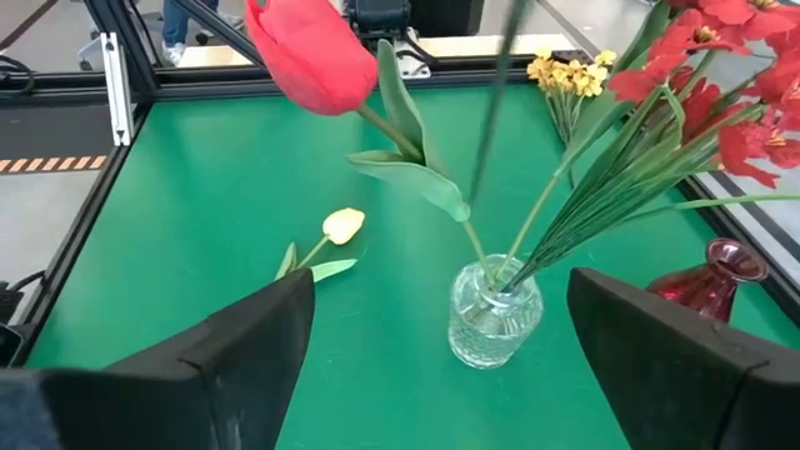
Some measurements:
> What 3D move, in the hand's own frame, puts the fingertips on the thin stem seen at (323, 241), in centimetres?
left 9.4 centimetres; down 12.2 centimetres; forward 31.8 centimetres
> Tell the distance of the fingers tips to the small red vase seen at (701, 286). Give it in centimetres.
around 33.9 centimetres
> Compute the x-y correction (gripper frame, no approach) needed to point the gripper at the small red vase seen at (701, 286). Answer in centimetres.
right 24.7 centimetres; down 11.4 centimetres
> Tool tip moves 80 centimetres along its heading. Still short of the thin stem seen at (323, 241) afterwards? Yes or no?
no
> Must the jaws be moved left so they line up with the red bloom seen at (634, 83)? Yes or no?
no
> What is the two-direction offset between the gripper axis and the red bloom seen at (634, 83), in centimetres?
right 9.0 centimetres; up 5.2 centimetres
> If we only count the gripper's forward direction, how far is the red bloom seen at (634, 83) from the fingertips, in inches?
around 3.3 inches
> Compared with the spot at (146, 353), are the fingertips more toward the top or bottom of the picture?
top
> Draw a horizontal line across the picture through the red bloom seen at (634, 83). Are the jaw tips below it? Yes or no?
yes
